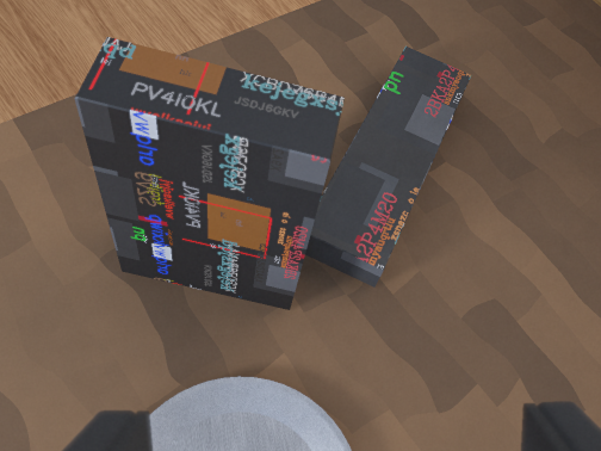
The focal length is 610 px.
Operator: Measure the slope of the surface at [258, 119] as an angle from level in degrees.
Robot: 0
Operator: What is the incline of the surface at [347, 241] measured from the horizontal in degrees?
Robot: 0
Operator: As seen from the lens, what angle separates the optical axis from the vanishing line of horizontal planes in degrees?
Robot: 57
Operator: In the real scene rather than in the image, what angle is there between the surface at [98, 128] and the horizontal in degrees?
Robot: 90
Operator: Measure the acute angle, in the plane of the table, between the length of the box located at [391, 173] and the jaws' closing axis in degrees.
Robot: 65
